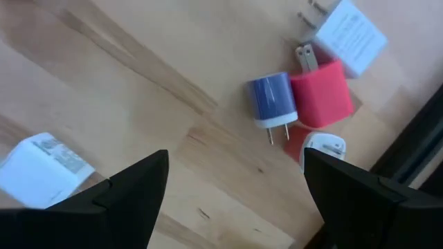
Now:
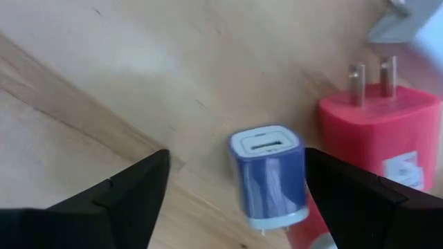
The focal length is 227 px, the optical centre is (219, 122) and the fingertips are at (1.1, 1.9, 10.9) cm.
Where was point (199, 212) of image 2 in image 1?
[228, 141]
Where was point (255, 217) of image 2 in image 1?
[263, 118]
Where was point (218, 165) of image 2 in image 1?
[239, 103]
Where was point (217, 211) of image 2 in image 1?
[240, 140]
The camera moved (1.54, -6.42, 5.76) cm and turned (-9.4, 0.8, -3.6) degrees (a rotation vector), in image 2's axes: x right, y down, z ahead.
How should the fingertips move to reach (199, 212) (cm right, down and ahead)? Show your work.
Same point in image 1: (228, 141)
Lens distortion: small
With the camera's turn undone = (228, 141) rotated by (9.4, -0.8, 3.6) degrees = (225, 104)
Shift in y = 104 - 212 = -108 px
Pixels from centre = 104 - 122 = -18 px
Depth = (focal length * move down - pixels from centre * move ahead) / shift = (227 * (-6.42) - (-18) * 5.76) / (-108) = (-1457.34 - (-103.68)) / (-108) = -1353.66 / (-108) = 12.5 cm
Right of the camera = (x - centre x) * depth / focal length = (199 - 219) * 12.5 / 227 = -1.1 cm
Down from the camera = (y - centre y) * depth / focal length = (212 - 122) * 12.5 / 227 = 5.0 cm
From the fingertips = (right, down, depth) - fingertips = (-1.1, 5.0, 12.5) - (1.1, 1.9, 10.9) = (-2.2, 3.1, 1.6) cm
Between the fingers? no
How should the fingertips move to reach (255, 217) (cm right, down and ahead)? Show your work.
Same point in image 1: (263, 118)
Lens distortion: small
With the camera's turn undone = (263, 118) rotated by (9.4, -0.8, 3.6) degrees = (262, 83)
Shift in y = 83 - 217 = -134 px
Pixels from centre = 83 - 122 = -39 px
Depth = (focal length * move down - pixels from centre * move ahead) / shift = (227 * (-6.42) - (-39) * 5.76) / (-134) = (-1457.34 - (-224.64)) / (-134) = -1232.7 / (-134) = 9.2 cm
Right of the camera = (x - centre x) * depth / focal length = (255 - 219) * 9.2 / 227 = 1.5 cm
Down from the camera = (y - centre y) * depth / focal length = (217 - 122) * 9.2 / 227 = 3.9 cm
From the fingertips = (right, down, depth) - fingertips = (1.5, 3.9, 9.2) - (1.1, 1.9, 10.9) = (0.4, 2.0, -1.7) cm
Between the fingers? maybe
